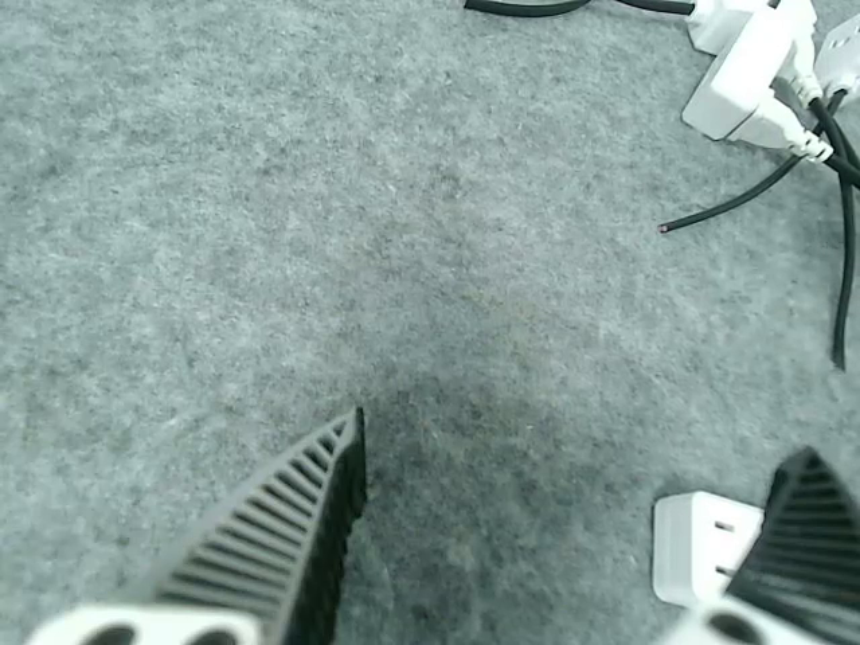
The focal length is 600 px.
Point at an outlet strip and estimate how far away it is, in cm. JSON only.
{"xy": [706, 544], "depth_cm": 16.5}
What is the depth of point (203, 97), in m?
0.200
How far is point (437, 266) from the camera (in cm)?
19.9
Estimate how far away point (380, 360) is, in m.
0.180
